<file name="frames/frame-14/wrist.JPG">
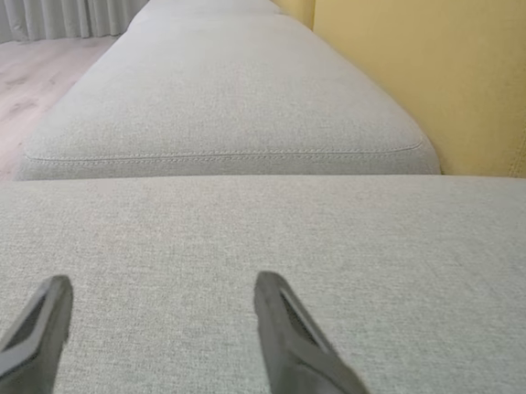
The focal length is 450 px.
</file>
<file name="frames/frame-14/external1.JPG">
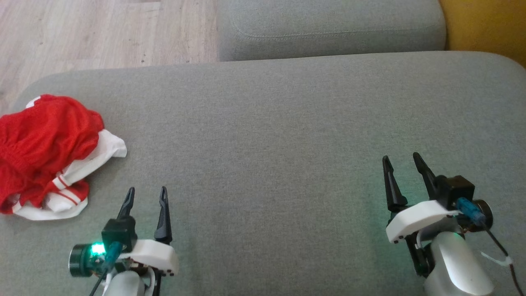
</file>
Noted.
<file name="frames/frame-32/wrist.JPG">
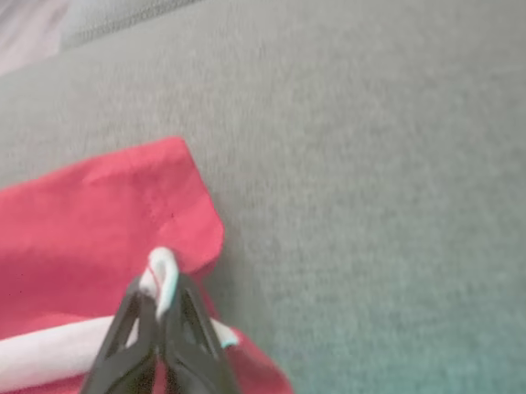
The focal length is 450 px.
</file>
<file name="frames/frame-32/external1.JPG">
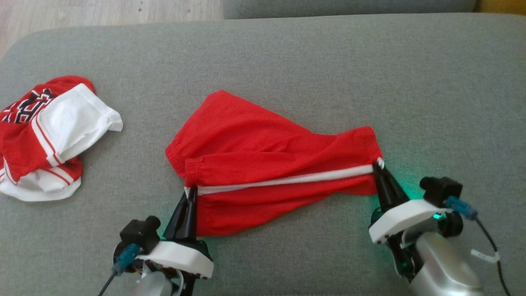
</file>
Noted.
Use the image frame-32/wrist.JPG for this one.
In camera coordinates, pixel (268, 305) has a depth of 11.8 centimetres.
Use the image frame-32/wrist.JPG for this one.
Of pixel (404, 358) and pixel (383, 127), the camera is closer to pixel (404, 358).
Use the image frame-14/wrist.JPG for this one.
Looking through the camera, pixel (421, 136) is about 63.1 centimetres away.
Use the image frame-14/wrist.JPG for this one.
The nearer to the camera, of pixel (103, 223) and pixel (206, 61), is pixel (103, 223).
